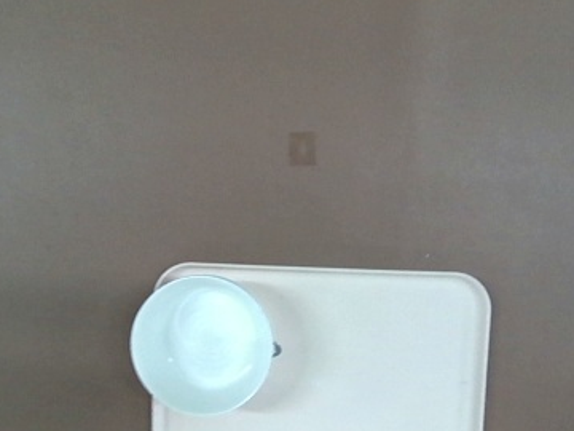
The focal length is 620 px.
Tell me the distance from the viewpoint to the spot at column 42, row 110. Answer in centimetres. Format: JSON
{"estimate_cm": 57.6}
How far off is the spot at column 308, row 23 from the spot at column 319, row 63? Answer in centimetres. Format: JSON
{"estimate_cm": 3.6}
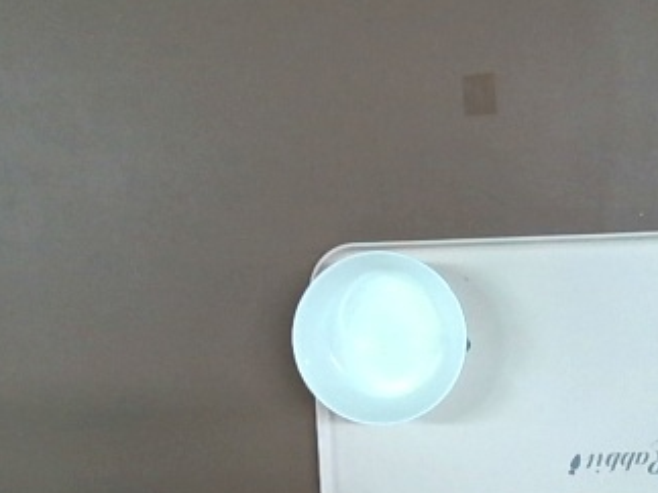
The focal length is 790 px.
Tell me the distance from the viewpoint to the spot at column 196, row 453. Answer in centimetres. Format: JSON
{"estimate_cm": 60.6}
How far off is the spot at column 267, row 455 from the spot at column 170, row 353? Answer in centimetres. Format: JSON
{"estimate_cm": 10.7}
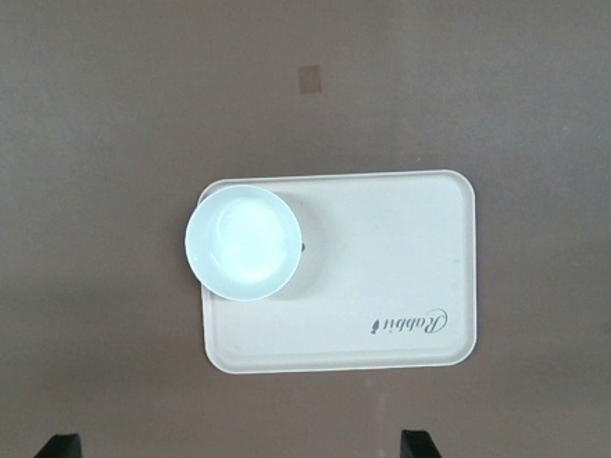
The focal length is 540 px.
Tell me the distance from the viewpoint to the spot at column 517, row 317. Answer in centimetres. Format: JSON
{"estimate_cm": 61.7}
How far off is the spot at column 227, row 218 from the spot at column 517, row 317? Answer in centimetres. Format: JSON
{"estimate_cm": 34.4}
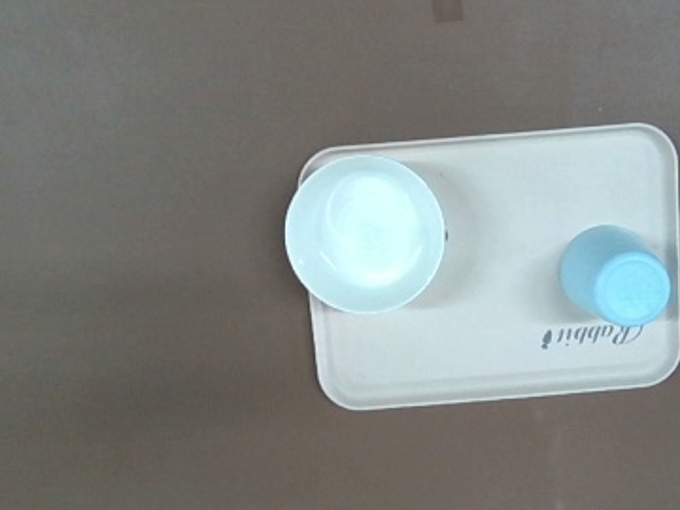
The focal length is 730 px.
Tell me the distance from the viewpoint to the spot at column 110, row 19. Answer in centimetres. Format: JSON
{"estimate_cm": 59.5}
How far off is the spot at column 524, row 187 from the spot at column 444, row 418? Answer in centimetres. Format: JSON
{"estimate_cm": 20.6}
